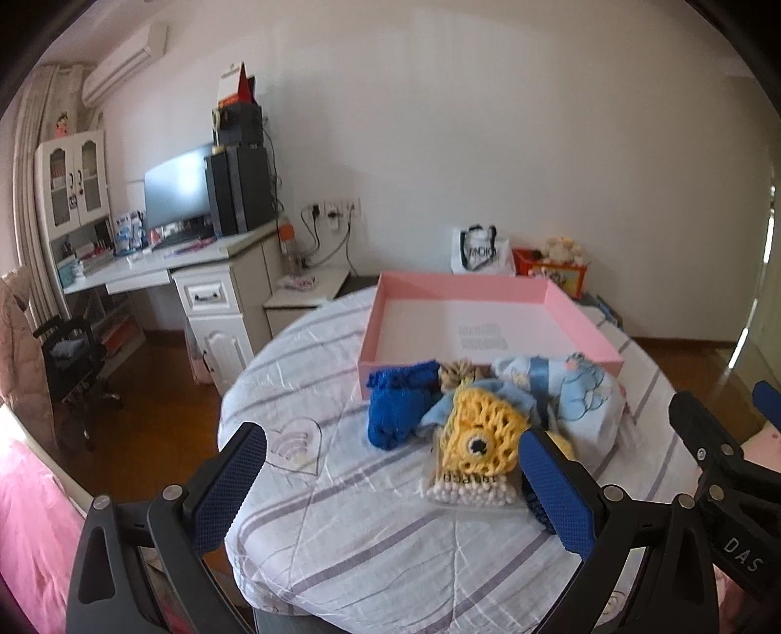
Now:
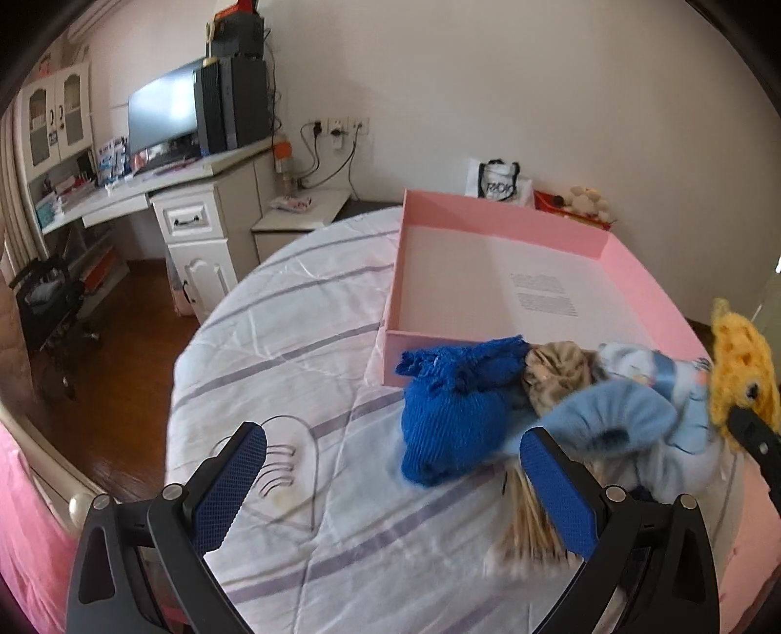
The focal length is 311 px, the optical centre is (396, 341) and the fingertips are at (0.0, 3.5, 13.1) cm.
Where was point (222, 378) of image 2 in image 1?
[261, 400]
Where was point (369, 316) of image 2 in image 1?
[354, 362]
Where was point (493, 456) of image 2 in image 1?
[421, 428]
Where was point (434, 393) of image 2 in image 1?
[381, 389]
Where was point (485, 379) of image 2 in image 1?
[413, 383]
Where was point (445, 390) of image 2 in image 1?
[386, 387]
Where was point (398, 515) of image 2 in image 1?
[367, 464]
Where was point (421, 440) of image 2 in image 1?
[376, 417]
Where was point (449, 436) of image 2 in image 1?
[391, 414]
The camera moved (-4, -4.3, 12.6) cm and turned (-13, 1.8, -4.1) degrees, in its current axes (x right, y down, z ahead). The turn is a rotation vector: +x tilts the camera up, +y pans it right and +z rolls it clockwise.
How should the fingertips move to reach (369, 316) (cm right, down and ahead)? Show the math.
Same point in image 1: (354, 362)
Lens distortion: small
Without the rotation = (354, 362) rotated by (13, -1.8, 4.1) degrees = (345, 287)
Parallax in y = 287 − 316 = -29 px
Pixels from centre = 287 − 341 = -54 px
Depth = (focal length × move down − pixels from centre × move ahead) / parallax = (311 × (-4.3) − (-54) × 12.6) / (-29) = (-1337.3 − (-680.4)) / (-29) = -656.9 / (-29) = 22.7 cm
Right of the camera = (x − centre x) × depth / focal length = (369 − 396) × 22.7 / 311 = -2.0 cm
Down from the camera = (y − centre y) × depth / focal length = (316 − 341) × 22.7 / 311 = -1.8 cm
From the fingertips = (right, down, depth) − fingertips = (-2.0, -1.8, 22.7) − (0.0, 3.5, 13.1) = (-2.0, -5.3, 9.6) cm
Between the fingers? no
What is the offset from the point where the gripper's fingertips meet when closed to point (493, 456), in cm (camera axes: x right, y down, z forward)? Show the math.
Same point in image 1: (421, 428)
Lens distortion: small
Without the rotation = (421, 428) rotated by (13, -1.8, 4.1) degrees = (407, 356)
Parallax in y = 356 − 456 = -100 px
Pixels from centre = 356 − 341 = 15 px
Depth = (focal length × move down − pixels from centre × move ahead) / parallax = (311 × (-4.3) − 15 × 12.6) / (-100) = (-1337.3 − 189) / (-100) = -1526.3 / (-100) = 15.3 cm
Right of the camera ≈ 5.2 cm
Down from the camera ≈ 6.2 cm
From the fingertips = (right, down, depth) − fingertips = (5.2, 6.2, 15.3) − (0.0, 3.5, 13.1) = (5.2, 2.7, 2.2) cm
Between the fingers? no
